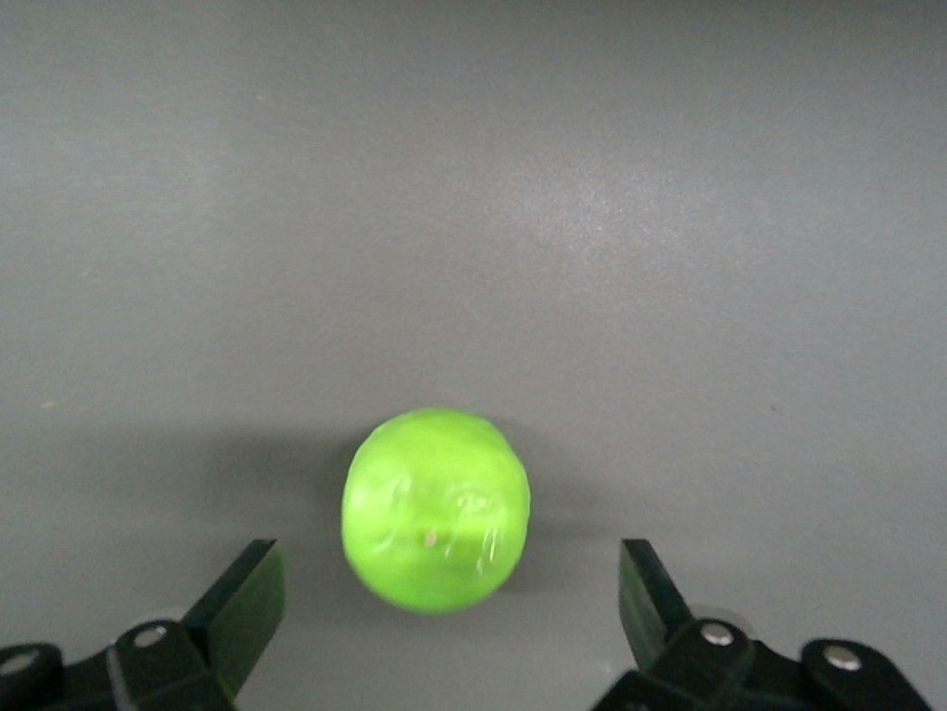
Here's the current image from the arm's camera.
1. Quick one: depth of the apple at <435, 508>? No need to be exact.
19 centimetres
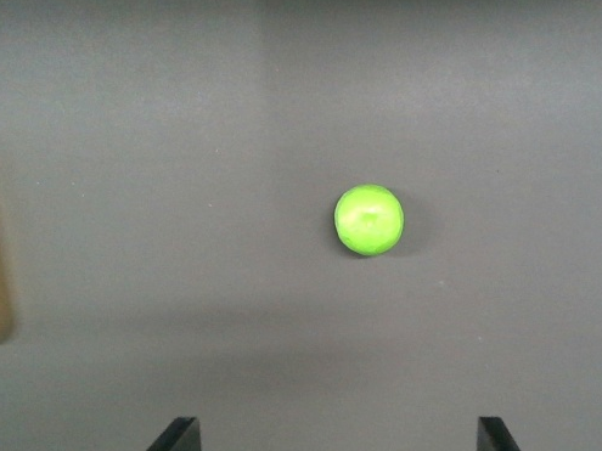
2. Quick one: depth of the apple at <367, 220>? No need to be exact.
49 centimetres
